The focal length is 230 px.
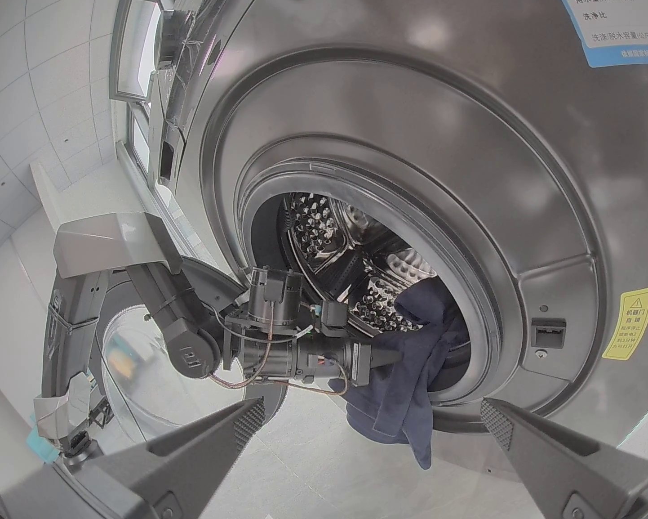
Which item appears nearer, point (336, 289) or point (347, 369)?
point (347, 369)

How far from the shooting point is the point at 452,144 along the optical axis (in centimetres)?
9.1

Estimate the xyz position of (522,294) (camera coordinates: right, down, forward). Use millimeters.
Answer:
(114, 18, 103)

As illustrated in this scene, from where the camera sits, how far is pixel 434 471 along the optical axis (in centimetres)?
35.5

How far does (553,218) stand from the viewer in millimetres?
71

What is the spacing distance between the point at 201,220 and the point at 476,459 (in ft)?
2.06

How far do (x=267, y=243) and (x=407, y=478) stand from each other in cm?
58.5

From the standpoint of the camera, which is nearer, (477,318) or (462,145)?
(462,145)

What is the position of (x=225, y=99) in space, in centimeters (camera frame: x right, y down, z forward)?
(-8.2, -12.8, 16.5)

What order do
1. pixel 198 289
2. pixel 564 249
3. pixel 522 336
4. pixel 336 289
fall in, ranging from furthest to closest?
pixel 336 289 → pixel 198 289 → pixel 522 336 → pixel 564 249

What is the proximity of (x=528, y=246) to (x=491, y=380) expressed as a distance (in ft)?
0.46

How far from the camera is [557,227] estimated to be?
7.2 centimetres

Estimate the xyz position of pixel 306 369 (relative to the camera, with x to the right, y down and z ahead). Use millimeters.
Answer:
(-21, 117, 236)

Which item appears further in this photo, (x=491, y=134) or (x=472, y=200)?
(x=472, y=200)

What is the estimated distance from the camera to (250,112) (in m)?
0.16

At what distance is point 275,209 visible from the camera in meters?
0.28

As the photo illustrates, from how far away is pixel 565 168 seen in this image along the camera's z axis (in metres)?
0.06

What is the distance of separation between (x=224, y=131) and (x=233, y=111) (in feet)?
0.10

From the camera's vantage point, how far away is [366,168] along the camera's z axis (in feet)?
0.44

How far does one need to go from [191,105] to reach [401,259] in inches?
19.98

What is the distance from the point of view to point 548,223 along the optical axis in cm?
7.5

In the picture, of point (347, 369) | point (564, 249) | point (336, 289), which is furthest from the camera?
point (336, 289)

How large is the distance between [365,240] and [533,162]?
1.695 ft
